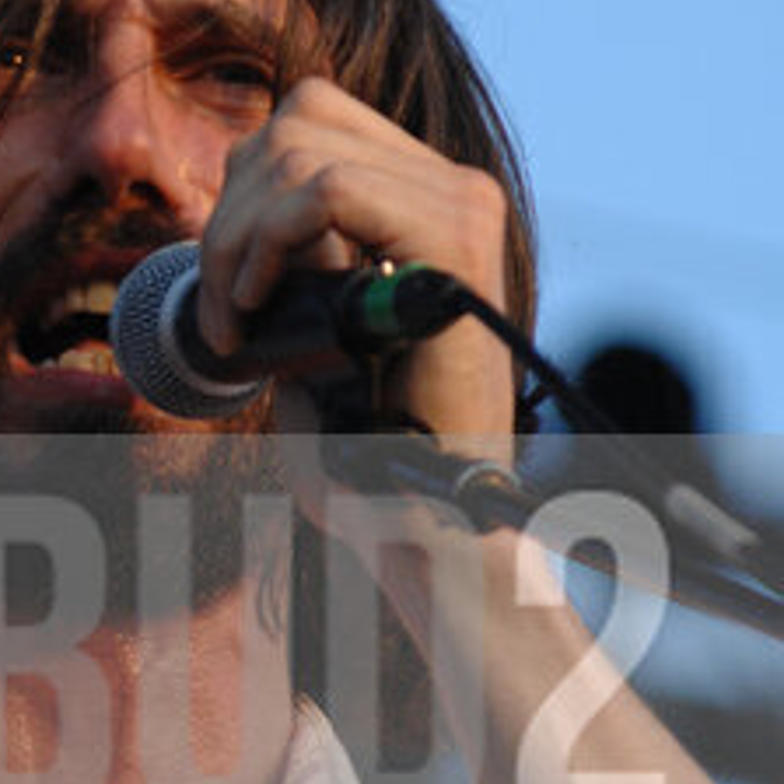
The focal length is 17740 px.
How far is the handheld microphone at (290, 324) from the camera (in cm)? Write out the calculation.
Opposite edges: (111, 310), (408, 342)
True size across the line of sight ≈ 8.5 cm
Apparent size = √((408 - 111)² + (342 - 310)²) = 299 px
Distance from the camera = focal length · true size / apparent size = 17740 · 8.5 / 299 = 504.3 cm
